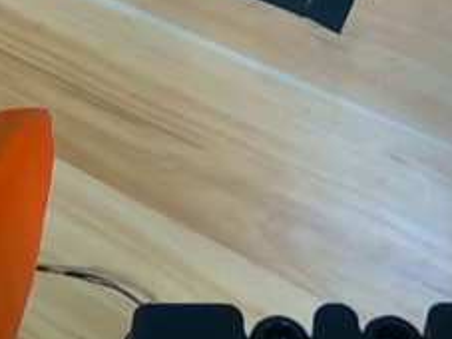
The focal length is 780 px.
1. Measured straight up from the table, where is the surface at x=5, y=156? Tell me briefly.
Its height is 26.4 centimeters.
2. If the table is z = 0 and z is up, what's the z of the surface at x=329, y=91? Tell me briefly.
It's 0.0 centimeters up.
